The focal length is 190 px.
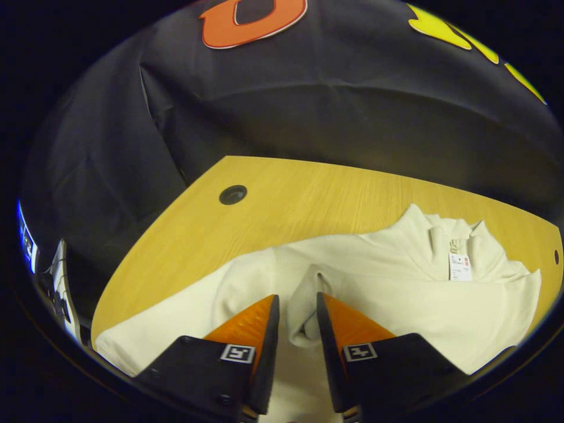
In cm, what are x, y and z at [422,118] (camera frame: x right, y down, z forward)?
(23.1, -18.3, 21.5)

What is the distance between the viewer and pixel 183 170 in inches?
24.03

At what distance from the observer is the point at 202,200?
36.3 centimetres

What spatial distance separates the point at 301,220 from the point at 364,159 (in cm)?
20.2

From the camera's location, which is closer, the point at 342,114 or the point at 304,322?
the point at 304,322

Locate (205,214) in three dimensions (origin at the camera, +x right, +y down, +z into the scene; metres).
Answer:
(-0.140, 0.006, 0.326)

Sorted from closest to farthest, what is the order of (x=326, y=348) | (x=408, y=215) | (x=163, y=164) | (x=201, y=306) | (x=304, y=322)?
(x=326, y=348), (x=304, y=322), (x=201, y=306), (x=408, y=215), (x=163, y=164)

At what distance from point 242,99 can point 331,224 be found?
0.352 metres

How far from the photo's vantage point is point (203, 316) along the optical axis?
0.563 feet

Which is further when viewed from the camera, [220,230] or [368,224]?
[220,230]

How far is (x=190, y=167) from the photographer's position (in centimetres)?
62.4

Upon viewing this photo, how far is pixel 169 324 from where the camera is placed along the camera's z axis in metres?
0.165

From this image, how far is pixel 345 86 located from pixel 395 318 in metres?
0.374

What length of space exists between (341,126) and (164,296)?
0.436m

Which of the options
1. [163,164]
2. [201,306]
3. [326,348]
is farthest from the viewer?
[163,164]

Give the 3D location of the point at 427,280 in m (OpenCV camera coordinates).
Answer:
(0.159, 0.087, 0.150)

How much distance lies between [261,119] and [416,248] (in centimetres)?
40.0

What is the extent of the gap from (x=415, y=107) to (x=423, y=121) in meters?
0.031

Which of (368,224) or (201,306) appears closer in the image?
(201,306)

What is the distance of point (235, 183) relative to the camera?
15.23 inches

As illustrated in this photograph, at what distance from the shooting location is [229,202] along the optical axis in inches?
13.30

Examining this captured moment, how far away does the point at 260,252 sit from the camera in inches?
8.66

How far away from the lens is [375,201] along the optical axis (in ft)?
0.910
